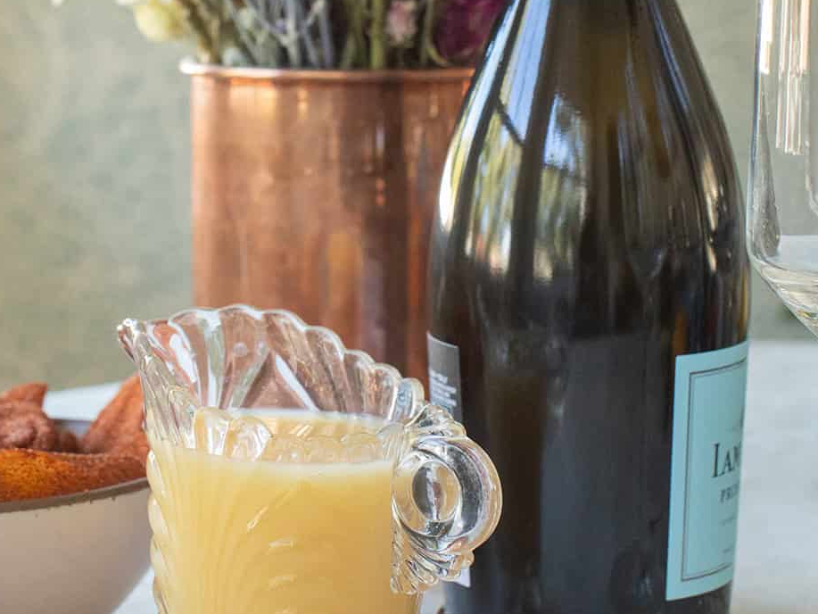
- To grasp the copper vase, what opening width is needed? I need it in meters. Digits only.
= 0.113
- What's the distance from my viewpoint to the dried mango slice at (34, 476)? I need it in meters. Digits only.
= 0.759
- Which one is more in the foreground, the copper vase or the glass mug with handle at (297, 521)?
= glass mug with handle
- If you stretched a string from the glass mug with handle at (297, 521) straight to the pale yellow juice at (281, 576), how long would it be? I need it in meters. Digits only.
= 0.015
